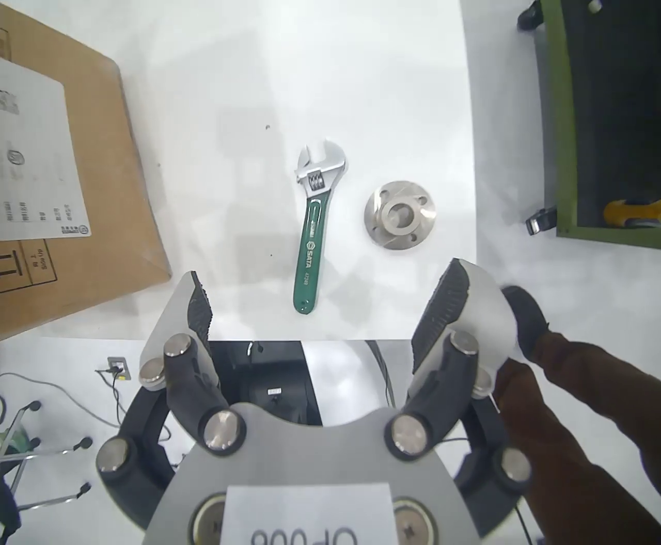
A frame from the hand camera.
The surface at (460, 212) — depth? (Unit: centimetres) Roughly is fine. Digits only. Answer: 19
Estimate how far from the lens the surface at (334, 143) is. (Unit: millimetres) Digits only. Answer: 207
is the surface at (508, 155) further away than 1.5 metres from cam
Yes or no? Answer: no
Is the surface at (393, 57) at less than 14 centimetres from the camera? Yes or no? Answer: no
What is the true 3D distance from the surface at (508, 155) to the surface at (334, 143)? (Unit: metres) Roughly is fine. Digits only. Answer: 0.77
